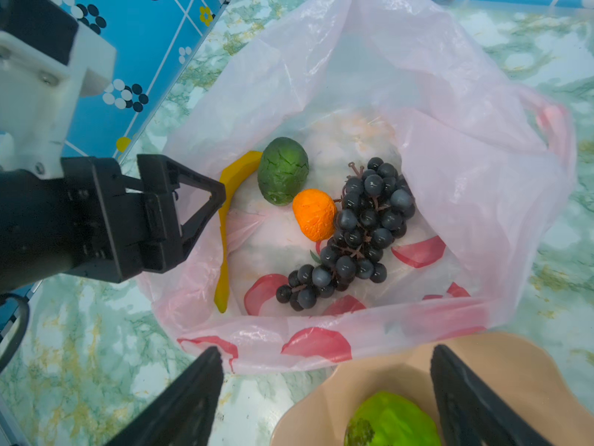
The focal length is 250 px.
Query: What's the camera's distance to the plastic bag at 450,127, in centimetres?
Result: 17.5 centimetres, roughly.
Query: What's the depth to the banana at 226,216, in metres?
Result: 0.327 metres or so.
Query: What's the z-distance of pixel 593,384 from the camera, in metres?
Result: Close to 0.175 metres.
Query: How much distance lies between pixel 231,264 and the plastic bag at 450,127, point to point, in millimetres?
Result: It's about 259 millimetres.
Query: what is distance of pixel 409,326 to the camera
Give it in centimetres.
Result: The camera is 15.8 centimetres from pixel 409,326.
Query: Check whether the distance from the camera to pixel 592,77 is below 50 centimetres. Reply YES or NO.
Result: YES
